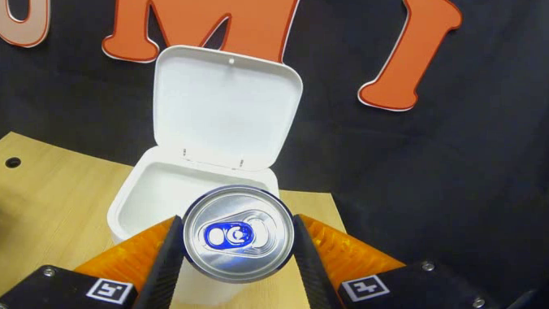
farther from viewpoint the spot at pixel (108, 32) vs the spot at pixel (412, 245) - The spot at pixel (412, 245)
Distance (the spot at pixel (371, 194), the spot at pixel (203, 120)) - 59.9 cm
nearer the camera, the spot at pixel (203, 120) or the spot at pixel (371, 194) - The spot at pixel (203, 120)
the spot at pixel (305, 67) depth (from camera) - 42.9 cm
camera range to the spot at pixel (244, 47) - 38.2 cm
